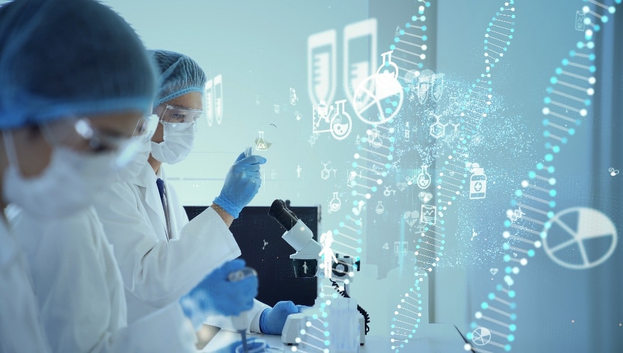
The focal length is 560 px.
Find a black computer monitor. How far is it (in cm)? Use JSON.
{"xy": [271, 252], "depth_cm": 151.5}
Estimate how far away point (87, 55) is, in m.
0.708
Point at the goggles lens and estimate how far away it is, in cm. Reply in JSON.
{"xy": [98, 138], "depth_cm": 70.7}
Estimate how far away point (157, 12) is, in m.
1.959
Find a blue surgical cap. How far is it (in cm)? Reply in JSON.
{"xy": [177, 75], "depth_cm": 127.5}
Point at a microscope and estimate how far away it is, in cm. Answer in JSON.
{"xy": [313, 269], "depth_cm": 122.3}
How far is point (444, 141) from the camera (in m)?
1.858
